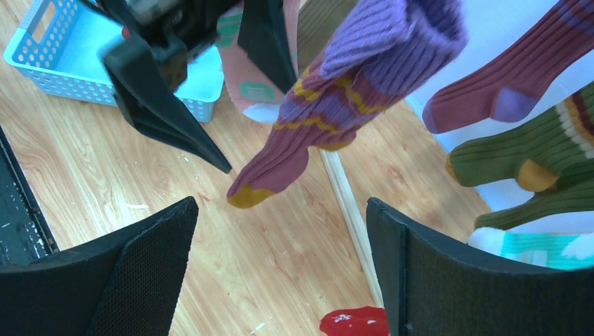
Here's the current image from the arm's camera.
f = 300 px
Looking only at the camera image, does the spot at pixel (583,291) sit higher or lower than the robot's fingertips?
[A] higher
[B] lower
B

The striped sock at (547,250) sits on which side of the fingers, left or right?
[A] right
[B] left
A

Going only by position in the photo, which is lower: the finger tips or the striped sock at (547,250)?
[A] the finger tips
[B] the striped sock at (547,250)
B

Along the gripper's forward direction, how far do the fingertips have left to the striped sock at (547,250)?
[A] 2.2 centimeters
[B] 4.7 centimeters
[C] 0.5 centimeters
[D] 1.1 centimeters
B

